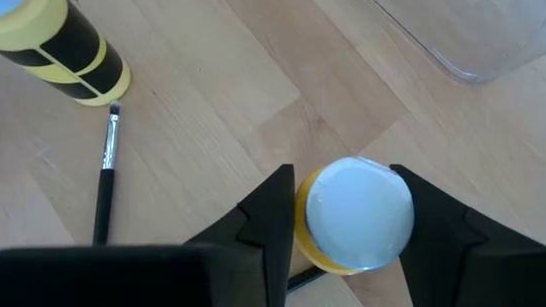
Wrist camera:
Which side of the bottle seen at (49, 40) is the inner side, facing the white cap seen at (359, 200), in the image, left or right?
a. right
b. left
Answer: a. right
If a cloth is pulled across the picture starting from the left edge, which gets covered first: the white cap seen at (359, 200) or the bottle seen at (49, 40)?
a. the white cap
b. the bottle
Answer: b. the bottle
